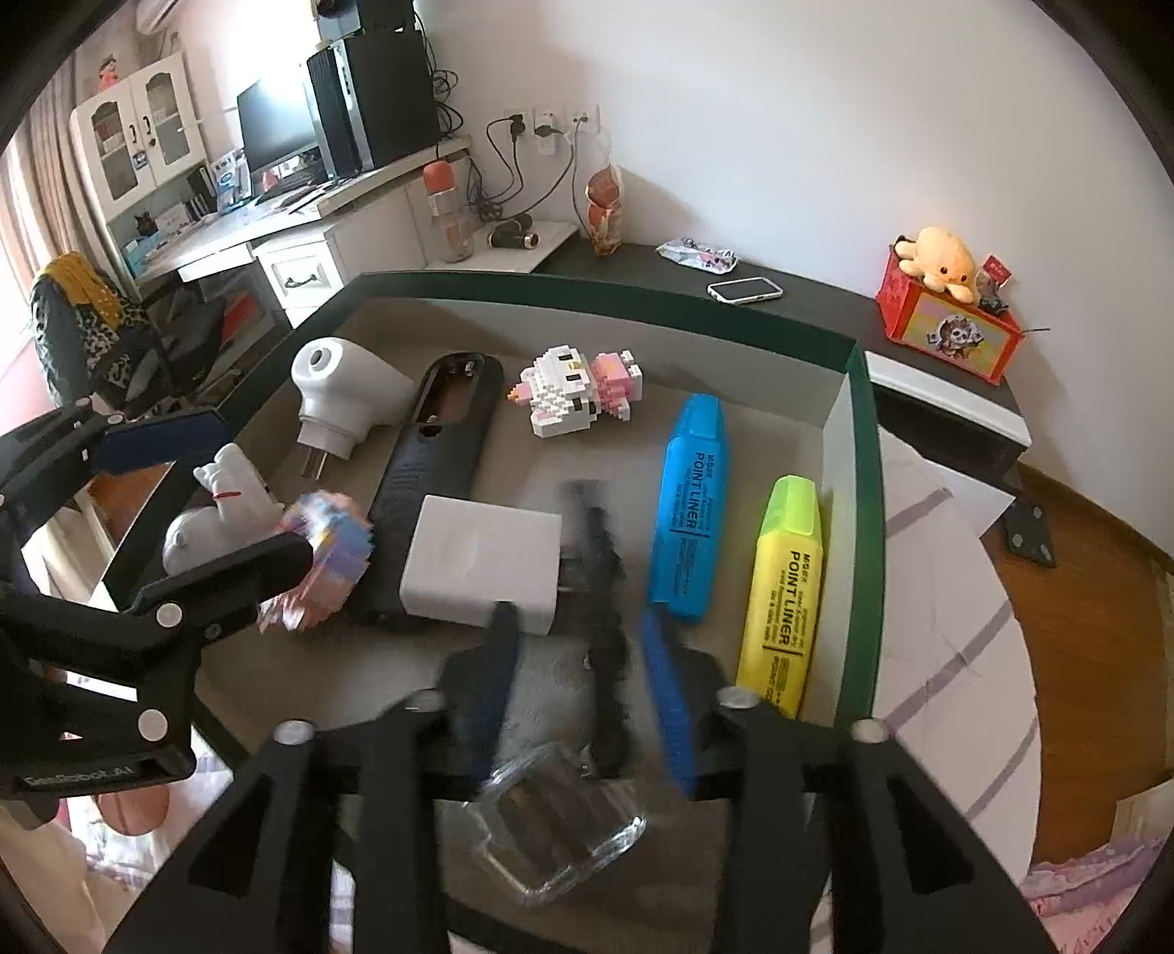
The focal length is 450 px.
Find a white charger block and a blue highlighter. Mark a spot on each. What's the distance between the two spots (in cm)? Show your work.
White charger block: at (475, 555), depth ≈ 13.7 cm
Blue highlighter: at (687, 538), depth ≈ 15.3 cm
Difference in the image plane ≈ 6.9 cm
Depth difference = 15.3 - 13.7 = 1.6 cm
Total distance = √(difference in the image plane² + depth difference²) = √(6.9² + 1.6²) = 7.1 cm
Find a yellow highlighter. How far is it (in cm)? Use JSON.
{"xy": [789, 558], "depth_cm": 14.2}
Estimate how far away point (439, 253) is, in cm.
92.9
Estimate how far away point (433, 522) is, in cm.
14.0
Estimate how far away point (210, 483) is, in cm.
14.1
